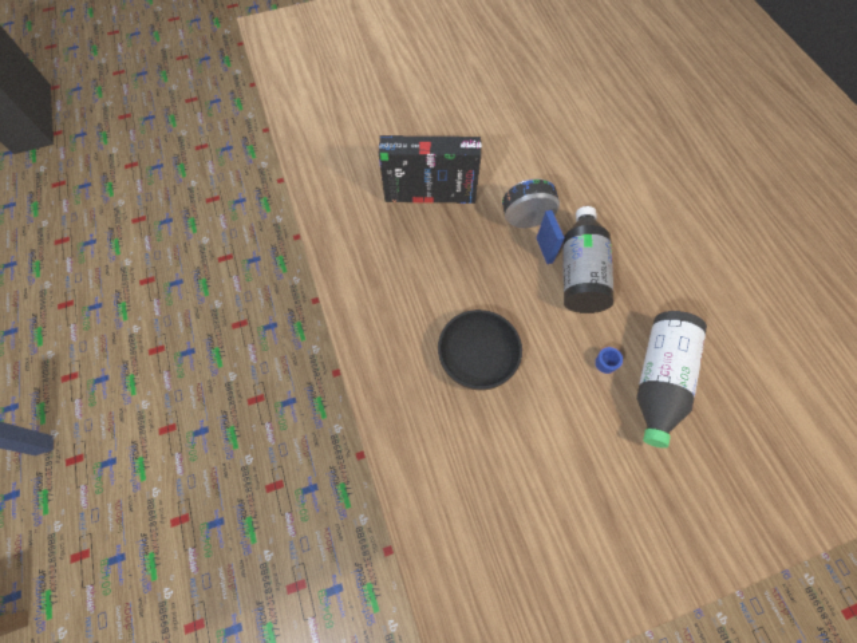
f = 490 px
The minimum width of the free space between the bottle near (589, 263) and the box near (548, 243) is 0.009 metres.
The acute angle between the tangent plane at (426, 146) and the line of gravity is 90 deg.
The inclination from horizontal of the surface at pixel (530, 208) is 90 deg.
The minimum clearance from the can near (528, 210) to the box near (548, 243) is 0.017 metres.
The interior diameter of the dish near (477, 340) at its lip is 0.110 metres.
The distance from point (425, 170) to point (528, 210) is 0.169 metres.
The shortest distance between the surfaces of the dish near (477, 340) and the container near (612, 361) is 0.107 metres.
